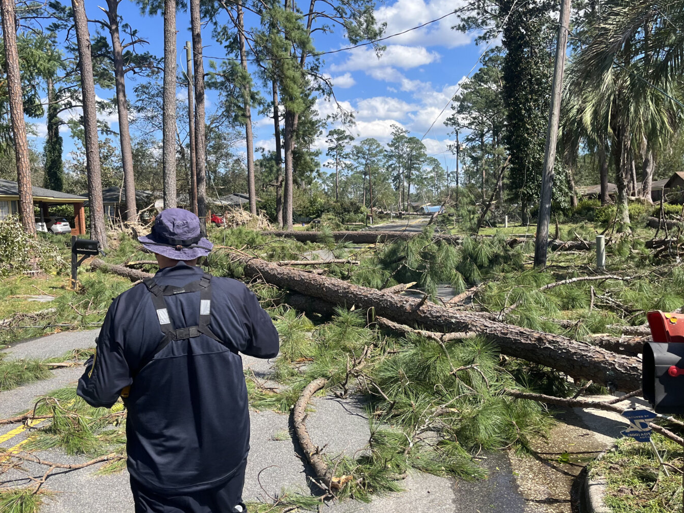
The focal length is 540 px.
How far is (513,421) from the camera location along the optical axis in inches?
172

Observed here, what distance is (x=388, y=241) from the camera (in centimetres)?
1069

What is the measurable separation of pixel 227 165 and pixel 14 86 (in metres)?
33.1

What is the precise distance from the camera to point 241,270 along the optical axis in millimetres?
8918

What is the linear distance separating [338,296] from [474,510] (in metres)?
3.90

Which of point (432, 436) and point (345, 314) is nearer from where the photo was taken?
point (432, 436)

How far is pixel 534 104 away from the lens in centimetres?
2252

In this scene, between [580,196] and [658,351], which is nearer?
[658,351]

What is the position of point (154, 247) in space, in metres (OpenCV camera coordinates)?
(-0.80, -0.04, 2.30)

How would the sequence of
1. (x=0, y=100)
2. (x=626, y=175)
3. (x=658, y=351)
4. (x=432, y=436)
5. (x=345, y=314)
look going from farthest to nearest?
(x=626, y=175)
(x=0, y=100)
(x=345, y=314)
(x=432, y=436)
(x=658, y=351)

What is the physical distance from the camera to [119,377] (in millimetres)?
2061

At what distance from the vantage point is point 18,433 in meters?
4.21

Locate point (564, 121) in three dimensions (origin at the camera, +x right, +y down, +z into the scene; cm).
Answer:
(632, -383, 1573)

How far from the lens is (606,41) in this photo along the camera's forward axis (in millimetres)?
9255

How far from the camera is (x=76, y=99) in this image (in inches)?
1230

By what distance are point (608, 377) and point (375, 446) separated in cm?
196

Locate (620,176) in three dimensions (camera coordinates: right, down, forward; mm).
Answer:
(8548, -2431, 16948)

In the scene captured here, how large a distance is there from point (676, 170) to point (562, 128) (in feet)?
132

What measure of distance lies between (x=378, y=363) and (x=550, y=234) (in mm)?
13993

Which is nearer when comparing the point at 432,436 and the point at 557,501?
the point at 557,501

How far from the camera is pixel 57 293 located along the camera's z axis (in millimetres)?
10702

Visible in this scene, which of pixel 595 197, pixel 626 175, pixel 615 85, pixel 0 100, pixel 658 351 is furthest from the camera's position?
pixel 595 197

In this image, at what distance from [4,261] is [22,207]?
2.57 metres
